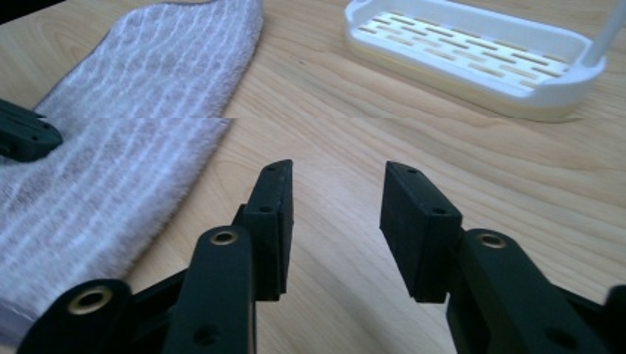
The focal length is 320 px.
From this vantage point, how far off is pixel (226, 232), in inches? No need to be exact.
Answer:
About 3 inches.
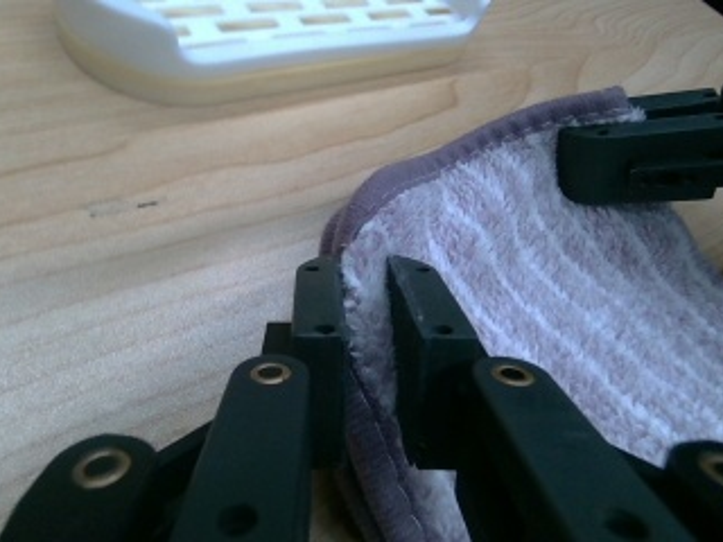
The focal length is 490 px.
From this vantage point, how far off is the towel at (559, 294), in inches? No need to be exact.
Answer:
About 5 inches.
